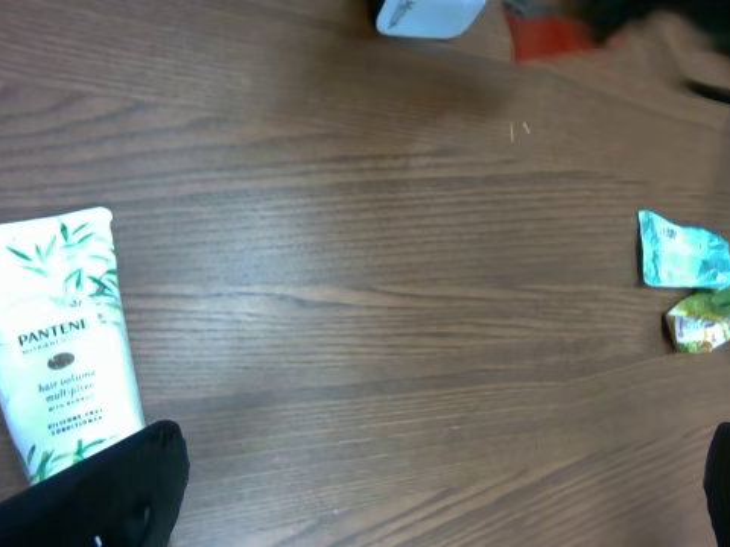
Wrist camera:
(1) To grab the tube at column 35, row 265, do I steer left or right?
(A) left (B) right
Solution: A
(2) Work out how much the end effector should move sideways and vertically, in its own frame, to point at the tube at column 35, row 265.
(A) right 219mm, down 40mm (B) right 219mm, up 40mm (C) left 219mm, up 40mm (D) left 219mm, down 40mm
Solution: D
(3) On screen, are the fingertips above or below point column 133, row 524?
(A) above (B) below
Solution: A
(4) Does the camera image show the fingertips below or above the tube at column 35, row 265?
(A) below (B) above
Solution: A
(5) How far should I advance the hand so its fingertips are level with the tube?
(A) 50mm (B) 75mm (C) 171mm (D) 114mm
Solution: C
